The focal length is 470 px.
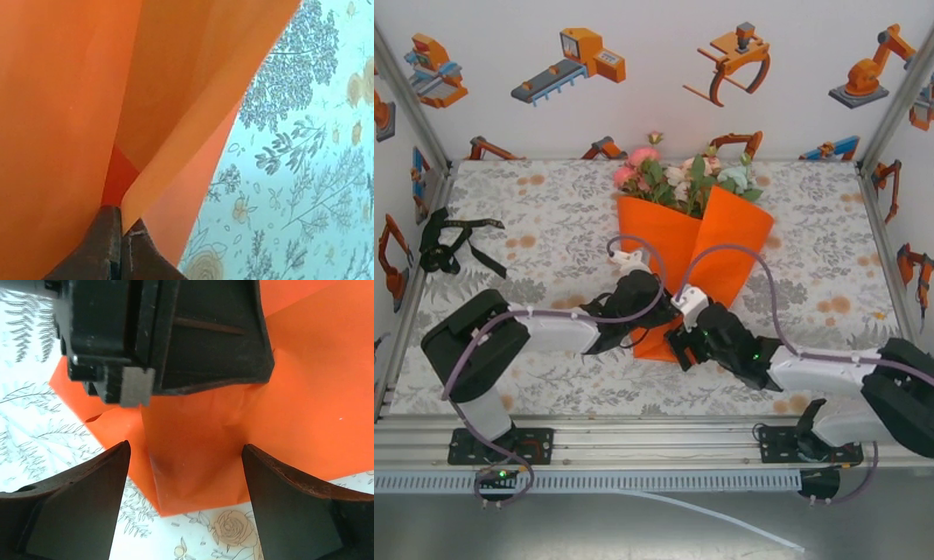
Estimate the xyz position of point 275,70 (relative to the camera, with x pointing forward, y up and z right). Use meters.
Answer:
(0.321, 0.045, 0.057)

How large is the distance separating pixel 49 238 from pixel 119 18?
3.79 inches

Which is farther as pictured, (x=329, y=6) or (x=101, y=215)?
(x=329, y=6)

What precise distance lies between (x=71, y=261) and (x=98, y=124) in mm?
103

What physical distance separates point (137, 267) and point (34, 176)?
0.092 meters

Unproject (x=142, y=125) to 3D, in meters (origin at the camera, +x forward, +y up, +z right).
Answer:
(0.204, 0.006, -0.020)

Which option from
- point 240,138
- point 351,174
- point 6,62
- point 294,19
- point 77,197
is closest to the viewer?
point 6,62

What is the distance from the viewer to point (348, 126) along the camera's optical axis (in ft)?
1.382

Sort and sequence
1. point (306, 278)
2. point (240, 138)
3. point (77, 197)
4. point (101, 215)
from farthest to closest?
1. point (306, 278)
2. point (240, 138)
3. point (77, 197)
4. point (101, 215)

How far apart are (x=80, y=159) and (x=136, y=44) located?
0.189 ft

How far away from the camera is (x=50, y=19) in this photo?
175 millimetres

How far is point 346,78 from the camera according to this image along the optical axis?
1.355ft

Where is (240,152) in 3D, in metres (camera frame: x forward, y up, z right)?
(0.293, -0.008, 0.032)

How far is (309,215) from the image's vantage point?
0.372m

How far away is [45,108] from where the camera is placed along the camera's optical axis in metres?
0.175

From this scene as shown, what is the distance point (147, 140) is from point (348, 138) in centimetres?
26.7

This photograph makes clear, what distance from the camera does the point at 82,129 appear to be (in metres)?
0.188

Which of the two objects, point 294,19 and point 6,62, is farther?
point 294,19

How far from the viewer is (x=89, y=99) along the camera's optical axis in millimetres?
190

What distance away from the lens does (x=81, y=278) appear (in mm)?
88

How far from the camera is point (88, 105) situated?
19.0 cm

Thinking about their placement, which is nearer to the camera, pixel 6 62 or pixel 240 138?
pixel 6 62
